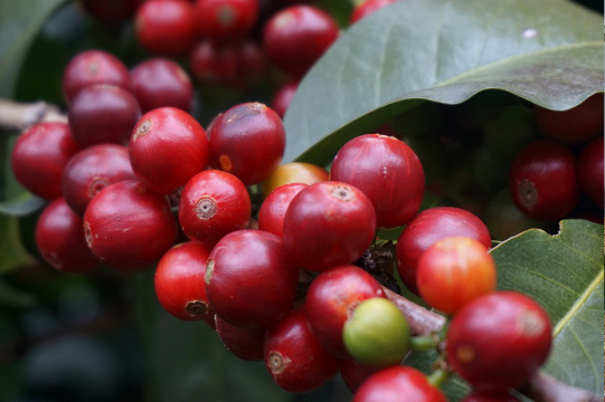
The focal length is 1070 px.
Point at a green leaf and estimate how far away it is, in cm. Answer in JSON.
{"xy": [445, 61], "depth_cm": 21.5}
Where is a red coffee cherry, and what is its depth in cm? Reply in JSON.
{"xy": [499, 340], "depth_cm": 14.1}
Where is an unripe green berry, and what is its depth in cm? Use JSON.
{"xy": [377, 333], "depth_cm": 14.8}
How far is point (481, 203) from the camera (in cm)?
20.9
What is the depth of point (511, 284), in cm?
17.0
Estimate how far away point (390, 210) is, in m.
0.17
